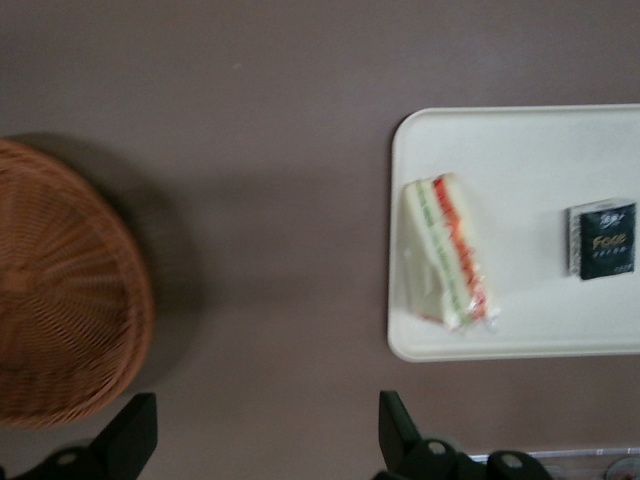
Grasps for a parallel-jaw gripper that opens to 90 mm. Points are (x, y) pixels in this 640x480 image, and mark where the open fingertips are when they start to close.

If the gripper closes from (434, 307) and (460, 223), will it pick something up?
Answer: No

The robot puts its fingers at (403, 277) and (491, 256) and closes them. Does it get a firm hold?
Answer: Yes

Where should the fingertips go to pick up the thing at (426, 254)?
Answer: [[405, 273], [494, 270]]

